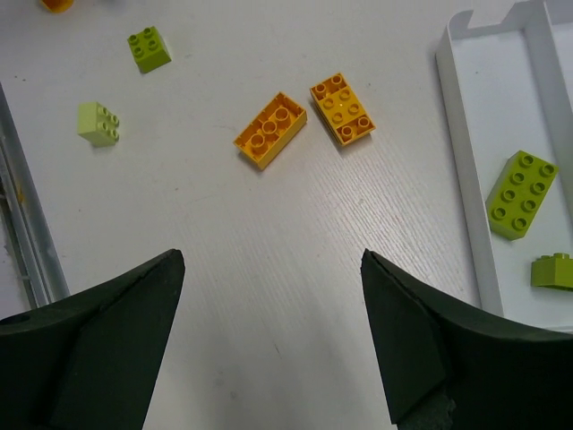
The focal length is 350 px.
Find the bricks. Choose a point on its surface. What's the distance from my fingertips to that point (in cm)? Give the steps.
Where the fingertips would meet: at (271, 259), depth: about 14.9 cm
Bricks: at (342, 109), depth: about 30.6 cm
Ahead = object depth - fingertip depth = 30.6 - 14.9 = 15.7 cm
Right of the fingertips: about 5.5 cm
Down from the fingertips: about -11.3 cm
Total distance = sqrt(ahead^2 + right^2 + down^2) = sqrt(15.7^2 + 5.5^2 + (-11.3)^2) = 20.1 cm
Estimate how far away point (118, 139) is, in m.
0.353
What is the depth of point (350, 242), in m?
0.300
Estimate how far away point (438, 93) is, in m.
0.316
